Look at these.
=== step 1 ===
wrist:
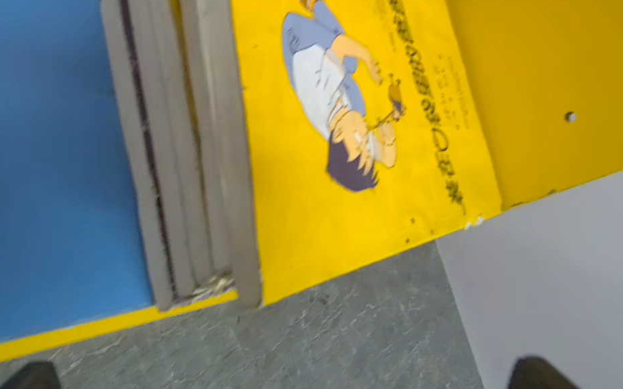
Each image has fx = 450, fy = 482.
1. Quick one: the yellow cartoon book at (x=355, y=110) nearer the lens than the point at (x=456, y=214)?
Yes.
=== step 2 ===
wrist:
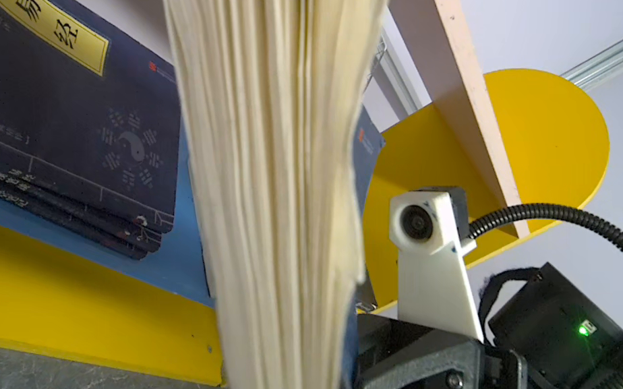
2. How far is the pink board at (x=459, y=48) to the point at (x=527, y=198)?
Roughly 31.4 cm in a straight line.
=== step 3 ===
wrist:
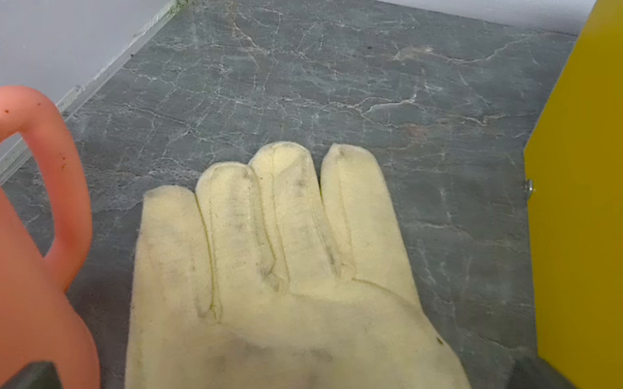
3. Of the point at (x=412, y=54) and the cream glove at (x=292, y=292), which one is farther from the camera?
The point at (x=412, y=54) is the more distant one.
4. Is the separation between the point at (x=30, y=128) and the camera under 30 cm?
Yes.
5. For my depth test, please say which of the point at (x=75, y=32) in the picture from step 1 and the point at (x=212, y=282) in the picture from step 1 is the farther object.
Farther: the point at (x=75, y=32) in the picture from step 1
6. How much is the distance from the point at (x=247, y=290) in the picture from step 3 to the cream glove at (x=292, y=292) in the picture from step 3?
Approximately 2.1 cm.
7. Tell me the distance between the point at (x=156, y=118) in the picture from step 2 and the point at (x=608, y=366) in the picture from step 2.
It's about 33.8 cm.
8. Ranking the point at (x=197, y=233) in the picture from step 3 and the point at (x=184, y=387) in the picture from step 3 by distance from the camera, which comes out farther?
The point at (x=197, y=233) in the picture from step 3, I'd say.
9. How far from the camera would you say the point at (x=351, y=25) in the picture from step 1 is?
Roughly 21.3 cm from the viewpoint.
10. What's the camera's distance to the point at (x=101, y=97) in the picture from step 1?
It's 20.2 cm away.
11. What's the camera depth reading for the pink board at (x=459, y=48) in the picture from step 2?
Approximately 25.6 cm.
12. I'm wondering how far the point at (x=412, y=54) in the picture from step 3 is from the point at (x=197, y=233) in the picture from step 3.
About 22.3 cm.
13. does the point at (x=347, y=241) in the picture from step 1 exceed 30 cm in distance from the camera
No.
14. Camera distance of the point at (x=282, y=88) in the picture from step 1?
The point at (x=282, y=88) in the picture from step 1 sits about 16.7 cm away.
